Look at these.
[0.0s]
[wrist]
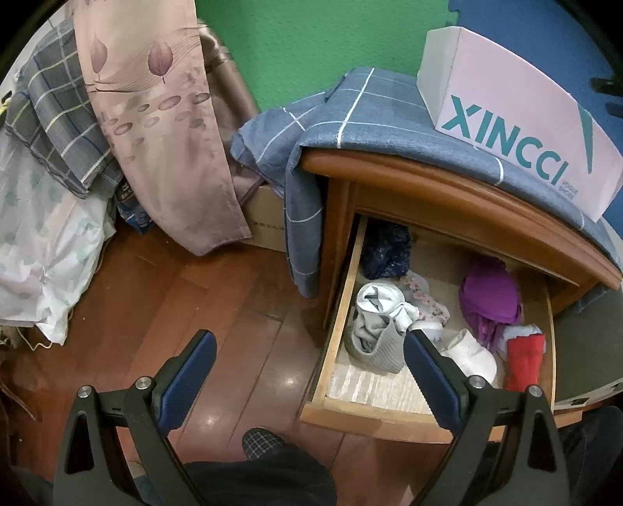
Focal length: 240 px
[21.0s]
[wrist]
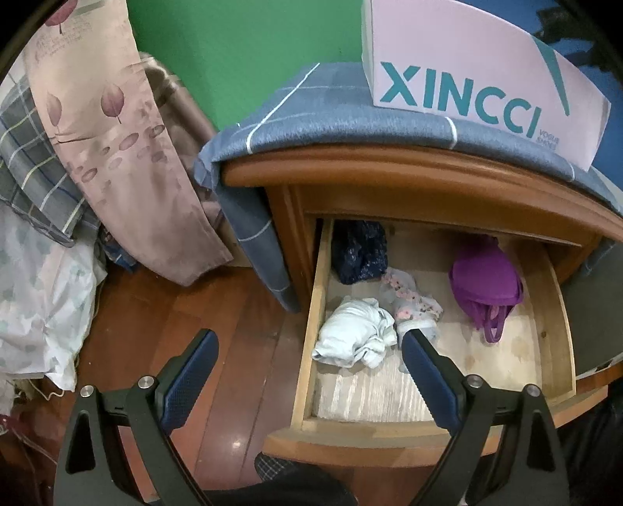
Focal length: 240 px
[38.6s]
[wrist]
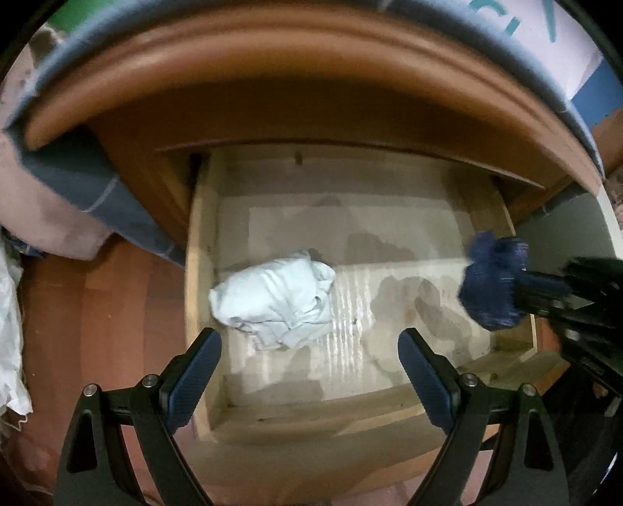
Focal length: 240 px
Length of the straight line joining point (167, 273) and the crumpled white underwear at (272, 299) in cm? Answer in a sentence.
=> It comes to 41.9 cm.
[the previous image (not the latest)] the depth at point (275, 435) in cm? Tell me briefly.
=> Approximately 13.2 cm.
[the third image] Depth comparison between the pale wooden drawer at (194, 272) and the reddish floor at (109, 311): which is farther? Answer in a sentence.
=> I'd go with the reddish floor.
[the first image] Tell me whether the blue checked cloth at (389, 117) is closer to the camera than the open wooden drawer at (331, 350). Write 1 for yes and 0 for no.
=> 1
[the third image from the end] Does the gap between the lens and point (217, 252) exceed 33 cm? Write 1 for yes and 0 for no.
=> 1
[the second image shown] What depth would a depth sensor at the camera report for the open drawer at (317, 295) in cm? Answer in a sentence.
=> I'd estimate 25.0 cm.
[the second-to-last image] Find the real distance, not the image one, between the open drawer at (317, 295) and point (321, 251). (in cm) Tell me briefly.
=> About 5.8 cm.
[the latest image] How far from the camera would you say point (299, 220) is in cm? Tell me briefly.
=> 26.6 cm or so.
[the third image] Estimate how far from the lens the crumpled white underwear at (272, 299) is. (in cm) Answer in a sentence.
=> The crumpled white underwear at (272, 299) sits about 18.6 cm away.
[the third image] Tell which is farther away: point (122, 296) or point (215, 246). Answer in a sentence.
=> Point (122, 296) is more distant.
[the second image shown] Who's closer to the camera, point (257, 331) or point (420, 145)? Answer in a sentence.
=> Point (420, 145) is in front.
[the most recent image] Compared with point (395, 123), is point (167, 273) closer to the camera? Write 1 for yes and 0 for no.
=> 0
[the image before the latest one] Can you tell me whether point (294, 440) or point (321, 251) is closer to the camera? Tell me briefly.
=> Point (294, 440), by the look of it.
